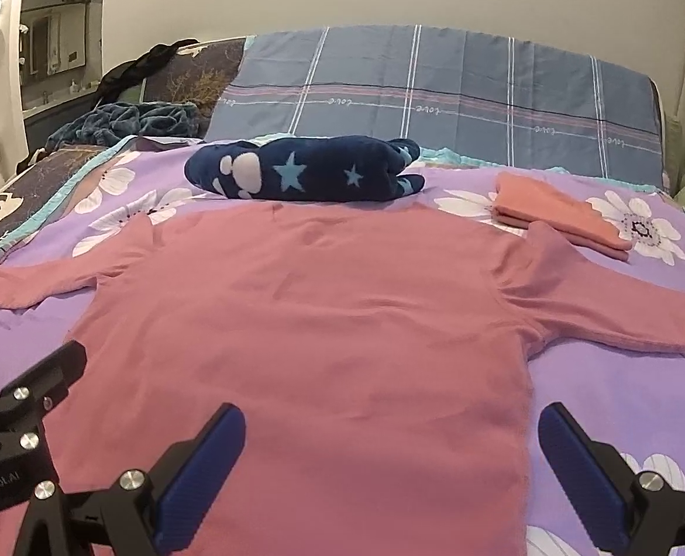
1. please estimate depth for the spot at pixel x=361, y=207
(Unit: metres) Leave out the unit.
0.444
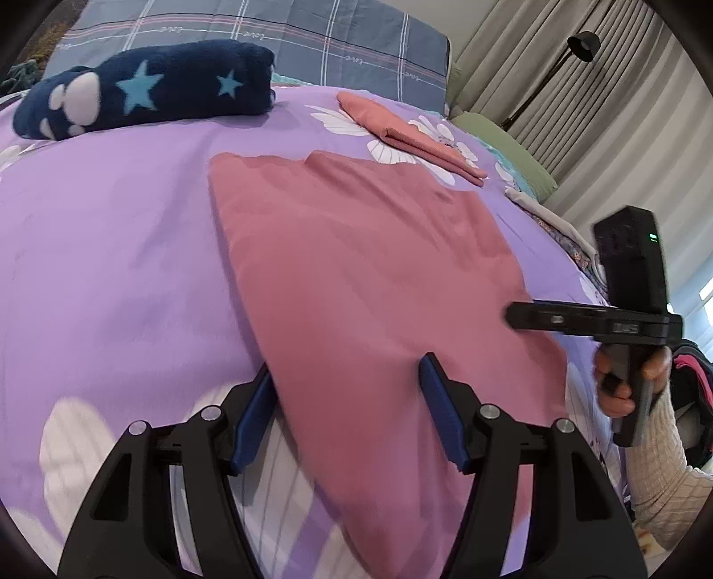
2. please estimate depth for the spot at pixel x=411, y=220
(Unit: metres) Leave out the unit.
0.187
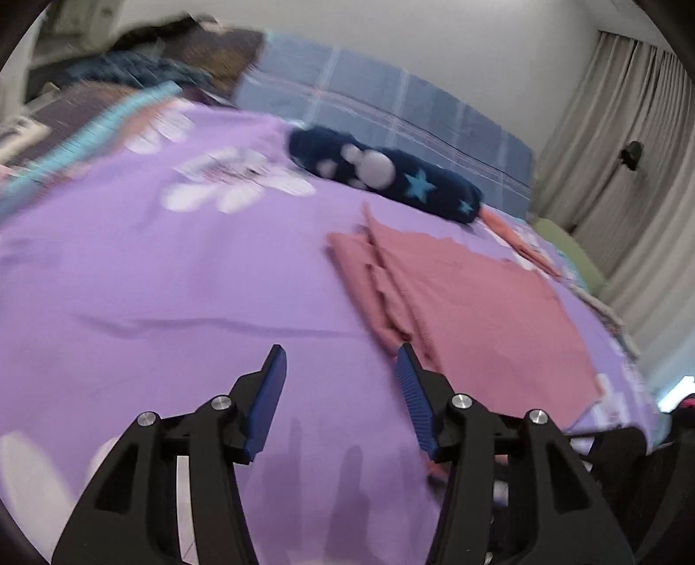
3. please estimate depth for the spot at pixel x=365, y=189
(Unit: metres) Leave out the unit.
0.439
